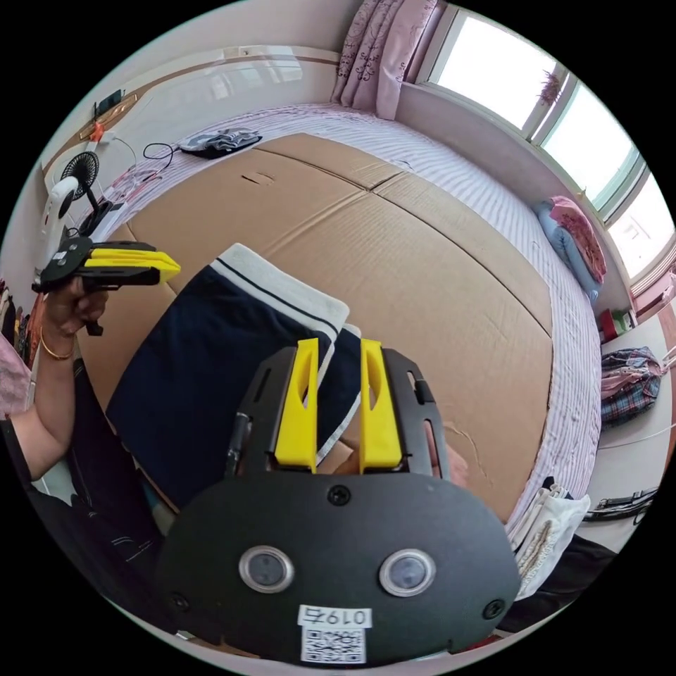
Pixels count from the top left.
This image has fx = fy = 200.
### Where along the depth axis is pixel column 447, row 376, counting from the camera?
About 29.4 cm.

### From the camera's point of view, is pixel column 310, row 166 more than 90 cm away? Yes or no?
No.

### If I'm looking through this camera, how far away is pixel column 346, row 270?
Close to 33.4 cm.

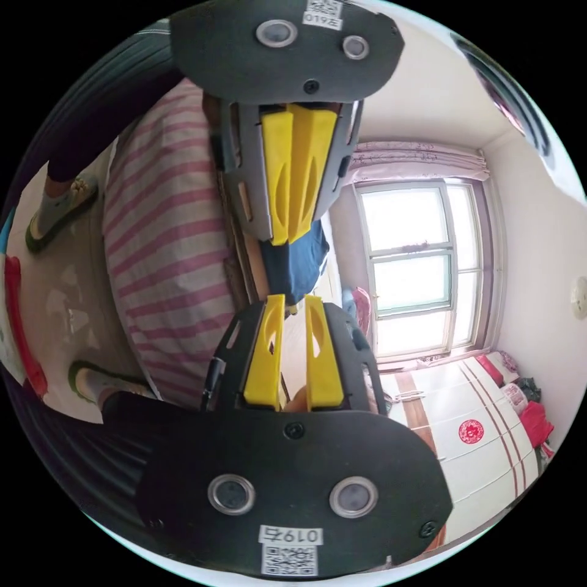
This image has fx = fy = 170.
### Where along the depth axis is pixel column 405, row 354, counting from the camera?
About 279.0 cm.

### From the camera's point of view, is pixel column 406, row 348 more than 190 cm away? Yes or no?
Yes.

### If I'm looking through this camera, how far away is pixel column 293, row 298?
Close to 21.5 cm.

